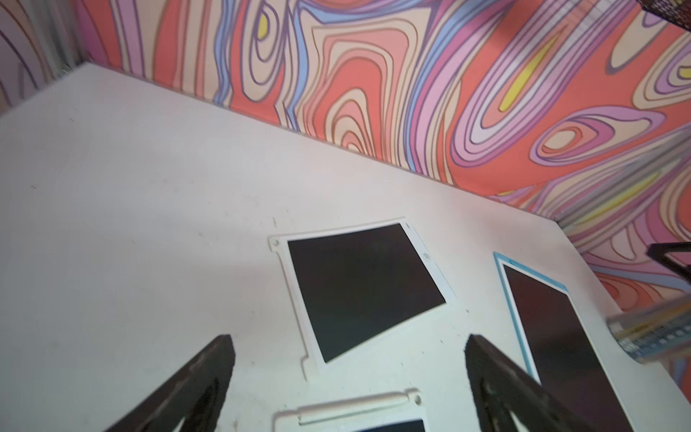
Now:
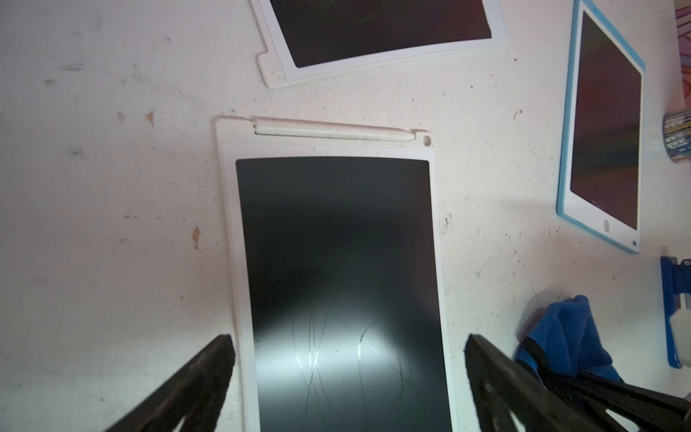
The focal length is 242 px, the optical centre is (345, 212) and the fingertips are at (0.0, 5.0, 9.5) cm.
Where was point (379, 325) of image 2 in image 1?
out of view
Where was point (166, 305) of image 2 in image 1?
out of view
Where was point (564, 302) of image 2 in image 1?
out of view
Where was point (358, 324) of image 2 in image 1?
out of view
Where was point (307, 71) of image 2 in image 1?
[332, 363]
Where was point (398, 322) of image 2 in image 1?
out of view
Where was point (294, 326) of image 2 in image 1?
out of view
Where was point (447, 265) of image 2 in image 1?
out of view
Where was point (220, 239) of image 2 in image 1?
out of view
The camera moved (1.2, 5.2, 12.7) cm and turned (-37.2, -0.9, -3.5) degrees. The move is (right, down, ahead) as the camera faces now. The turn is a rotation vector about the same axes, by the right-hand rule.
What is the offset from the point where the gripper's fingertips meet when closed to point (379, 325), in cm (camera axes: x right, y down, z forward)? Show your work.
Same point in image 1: out of view, so can't triangulate
Depth: about 17.1 cm
Right of the camera: about 2.4 cm
Down from the camera: about 7.5 cm
From the fingertips = (right, down, depth) - fingertips = (2.4, 7.5, 17.1) - (0.0, 5.0, 9.5) = (2.4, 2.5, 7.6) cm
Between the fingers? no
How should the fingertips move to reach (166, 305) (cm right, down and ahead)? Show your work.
Same point in image 1: out of view, so can't triangulate
Depth: about 12.4 cm
Right of the camera: about -9.2 cm
Down from the camera: about 4.5 cm
From the fingertips = (right, down, depth) - fingertips = (-9.2, 4.5, 12.4) - (0.0, 5.0, 9.5) = (-9.2, -0.5, 2.9) cm
Between the fingers? no
